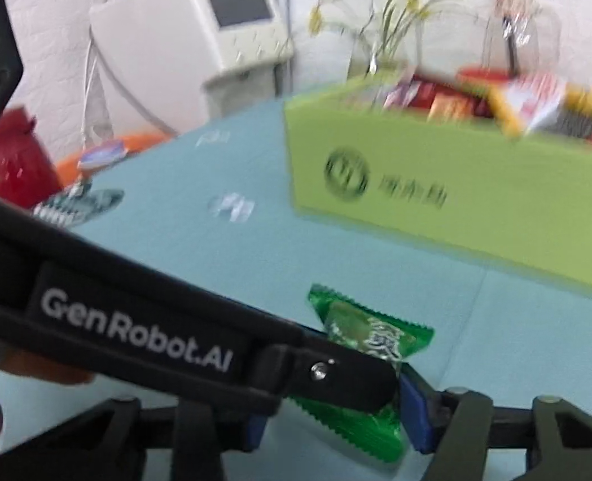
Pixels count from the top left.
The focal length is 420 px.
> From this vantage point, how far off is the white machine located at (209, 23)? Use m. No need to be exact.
0.68 m
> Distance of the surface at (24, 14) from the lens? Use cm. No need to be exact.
77 cm
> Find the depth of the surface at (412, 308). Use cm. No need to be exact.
23 cm
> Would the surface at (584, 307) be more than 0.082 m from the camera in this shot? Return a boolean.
True
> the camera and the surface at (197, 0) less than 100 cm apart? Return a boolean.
True
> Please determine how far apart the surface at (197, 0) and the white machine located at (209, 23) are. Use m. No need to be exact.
0.05 m
